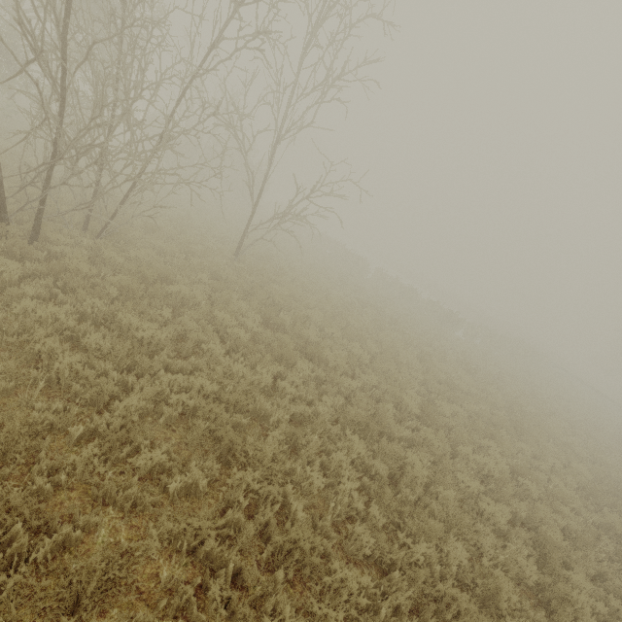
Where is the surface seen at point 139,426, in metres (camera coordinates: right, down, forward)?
(-2.70, 1.81, 4.89)

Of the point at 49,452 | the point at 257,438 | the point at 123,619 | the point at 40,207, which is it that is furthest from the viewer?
the point at 40,207

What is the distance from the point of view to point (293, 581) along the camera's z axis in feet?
13.3

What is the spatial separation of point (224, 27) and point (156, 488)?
10.9 meters

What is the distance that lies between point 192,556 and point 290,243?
22.9 meters

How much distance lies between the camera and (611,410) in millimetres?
30438

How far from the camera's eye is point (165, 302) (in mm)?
7961

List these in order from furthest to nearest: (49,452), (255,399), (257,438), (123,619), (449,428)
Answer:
(449,428)
(255,399)
(257,438)
(49,452)
(123,619)

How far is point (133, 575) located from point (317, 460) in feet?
10.5

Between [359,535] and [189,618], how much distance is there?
2.57 metres

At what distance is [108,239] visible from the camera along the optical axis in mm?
9656

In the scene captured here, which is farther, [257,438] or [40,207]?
[40,207]

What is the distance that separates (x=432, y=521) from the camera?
203 inches

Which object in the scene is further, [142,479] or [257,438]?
[257,438]

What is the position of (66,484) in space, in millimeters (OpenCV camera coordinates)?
(-2932, 2081, 3730)

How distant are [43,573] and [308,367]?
625 centimetres

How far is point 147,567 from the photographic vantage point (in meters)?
3.46

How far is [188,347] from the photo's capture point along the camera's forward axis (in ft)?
22.9

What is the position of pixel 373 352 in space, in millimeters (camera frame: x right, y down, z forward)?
(2378, 1567, 11797)

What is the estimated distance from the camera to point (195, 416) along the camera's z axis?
530 centimetres

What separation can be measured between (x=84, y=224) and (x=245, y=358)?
6.49 m

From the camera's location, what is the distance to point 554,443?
13523mm

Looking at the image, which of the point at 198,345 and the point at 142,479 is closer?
the point at 142,479
